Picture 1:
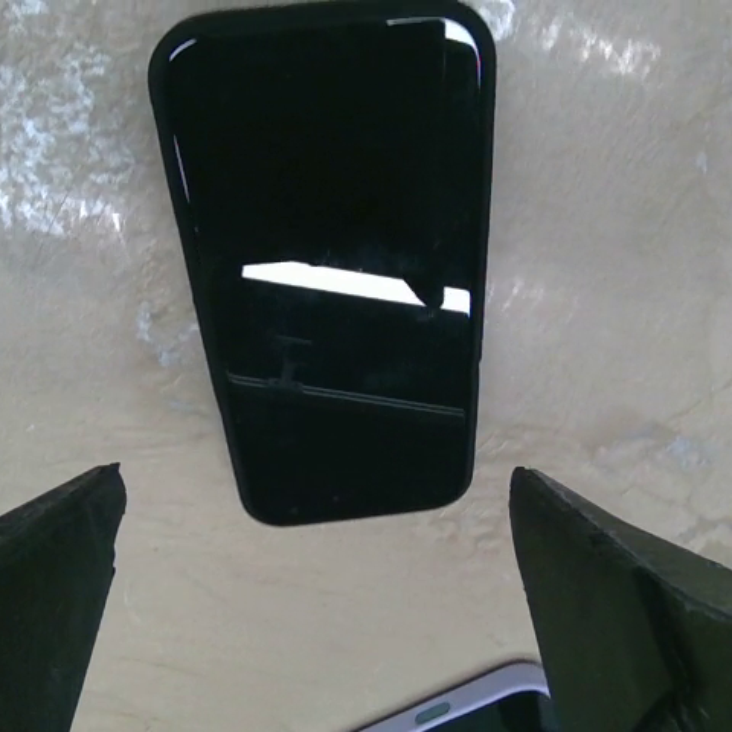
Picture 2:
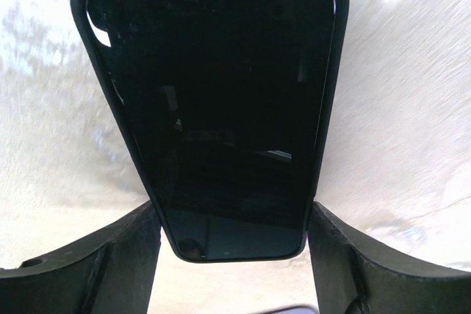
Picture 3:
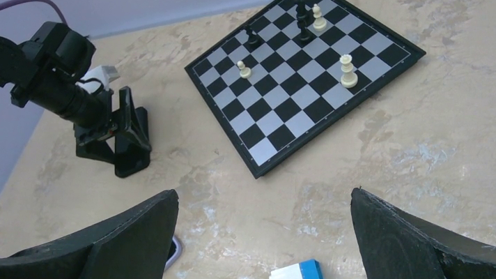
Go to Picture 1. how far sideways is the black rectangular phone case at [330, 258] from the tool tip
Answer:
right 0.3 centimetres
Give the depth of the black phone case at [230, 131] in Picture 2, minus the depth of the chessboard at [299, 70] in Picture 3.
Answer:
-40.6 centimetres
